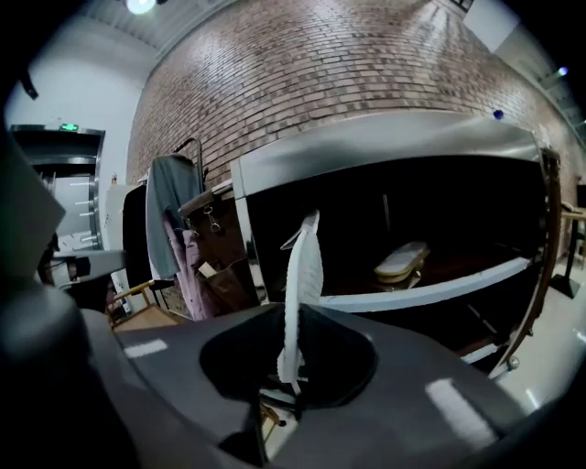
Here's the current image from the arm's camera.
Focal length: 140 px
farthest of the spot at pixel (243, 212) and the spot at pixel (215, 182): the spot at pixel (215, 182)
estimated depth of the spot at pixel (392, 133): 14 cm
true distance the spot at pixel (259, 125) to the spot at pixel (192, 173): 48 cm
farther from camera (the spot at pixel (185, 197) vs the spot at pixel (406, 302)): the spot at pixel (185, 197)
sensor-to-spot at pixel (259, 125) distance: 67 cm
